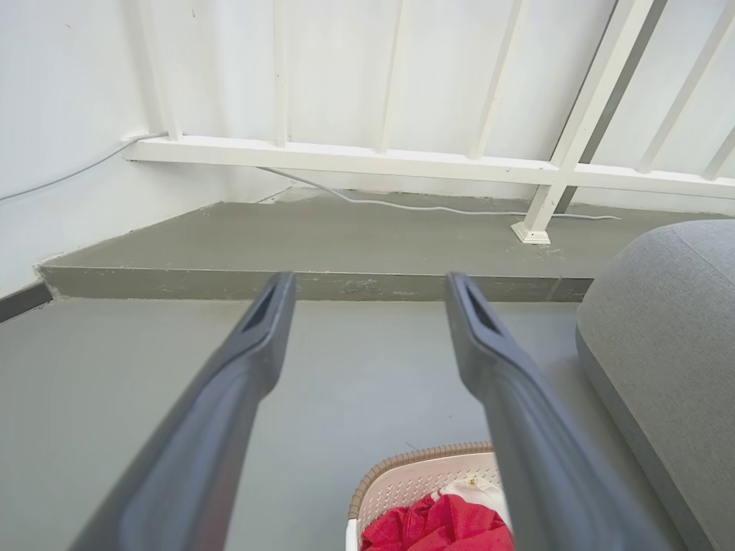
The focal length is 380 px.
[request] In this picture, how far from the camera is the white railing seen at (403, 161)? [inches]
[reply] 28.4 inches
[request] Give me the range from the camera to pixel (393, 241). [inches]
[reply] 32.3 inches
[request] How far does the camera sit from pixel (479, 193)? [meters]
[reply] 1.026 meters
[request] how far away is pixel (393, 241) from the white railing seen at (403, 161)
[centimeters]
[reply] 17.8 centimeters
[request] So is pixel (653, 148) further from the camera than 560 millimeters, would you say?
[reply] yes
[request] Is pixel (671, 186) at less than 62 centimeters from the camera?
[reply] no
